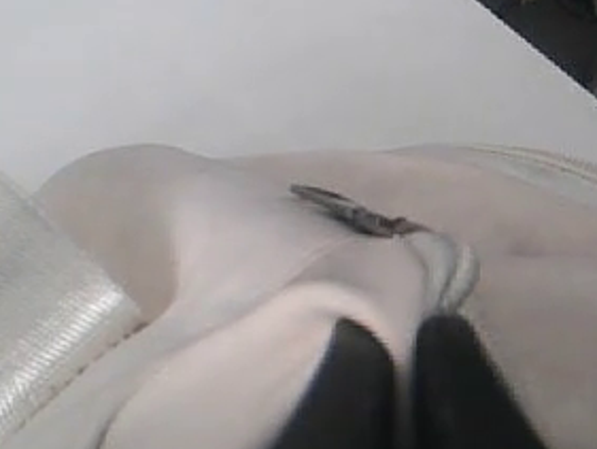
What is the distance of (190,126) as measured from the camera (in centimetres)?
49.2

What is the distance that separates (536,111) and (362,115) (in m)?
0.124

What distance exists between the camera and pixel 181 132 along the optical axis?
48.7 centimetres

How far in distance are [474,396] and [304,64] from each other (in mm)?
467

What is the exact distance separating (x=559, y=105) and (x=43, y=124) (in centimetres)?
31.1

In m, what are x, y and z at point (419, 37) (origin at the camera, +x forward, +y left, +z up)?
(0.609, -0.071, 0.110)

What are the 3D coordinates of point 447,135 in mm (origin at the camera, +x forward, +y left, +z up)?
(558, -80, 48)

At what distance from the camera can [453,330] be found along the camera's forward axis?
11.1cm

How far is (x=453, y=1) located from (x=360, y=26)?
0.291 ft

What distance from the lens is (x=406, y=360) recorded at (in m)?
0.105

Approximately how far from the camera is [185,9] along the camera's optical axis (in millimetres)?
545

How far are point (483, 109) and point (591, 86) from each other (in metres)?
1.372

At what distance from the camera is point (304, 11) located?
582 mm

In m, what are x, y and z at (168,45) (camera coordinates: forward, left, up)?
(0.522, 0.065, 0.089)

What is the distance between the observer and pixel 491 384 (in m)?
0.099

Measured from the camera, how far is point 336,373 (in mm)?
102

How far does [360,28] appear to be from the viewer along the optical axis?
0.592m
